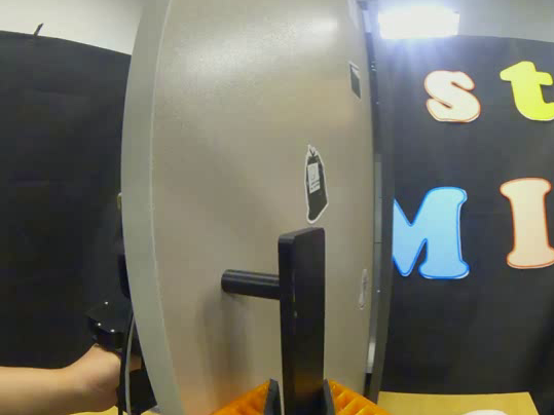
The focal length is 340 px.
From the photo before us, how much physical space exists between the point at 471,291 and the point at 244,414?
94.2cm

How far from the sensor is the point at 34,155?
3.696ft

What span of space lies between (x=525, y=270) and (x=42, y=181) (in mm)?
1781

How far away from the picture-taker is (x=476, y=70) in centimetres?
93.5

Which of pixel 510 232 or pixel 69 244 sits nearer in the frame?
pixel 510 232

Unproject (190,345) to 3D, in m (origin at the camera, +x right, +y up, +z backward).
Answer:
(-0.033, -0.057, -0.109)

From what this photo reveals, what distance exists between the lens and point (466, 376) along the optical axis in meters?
0.770

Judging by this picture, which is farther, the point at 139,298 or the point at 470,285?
the point at 470,285

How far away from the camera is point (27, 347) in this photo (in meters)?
0.950

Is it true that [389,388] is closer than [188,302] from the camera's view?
No

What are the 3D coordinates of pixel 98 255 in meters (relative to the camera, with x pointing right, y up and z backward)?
(-0.676, -0.188, -1.102)

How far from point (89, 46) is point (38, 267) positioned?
114.2 centimetres

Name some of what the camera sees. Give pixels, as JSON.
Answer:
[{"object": "open cabinet door", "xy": [245, 166]}]

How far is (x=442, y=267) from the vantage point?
87.0 cm

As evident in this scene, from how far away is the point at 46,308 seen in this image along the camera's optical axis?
1003 millimetres

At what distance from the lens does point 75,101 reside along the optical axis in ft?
3.886

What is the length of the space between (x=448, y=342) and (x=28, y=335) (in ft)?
5.094

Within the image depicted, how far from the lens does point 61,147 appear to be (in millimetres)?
1156
